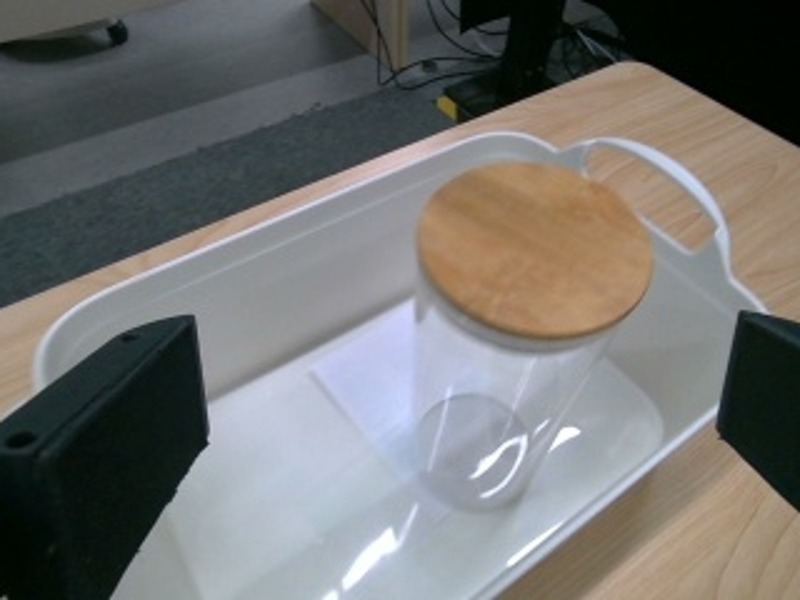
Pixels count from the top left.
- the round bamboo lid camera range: 6.2 inches.
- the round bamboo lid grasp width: 2.6 inches.
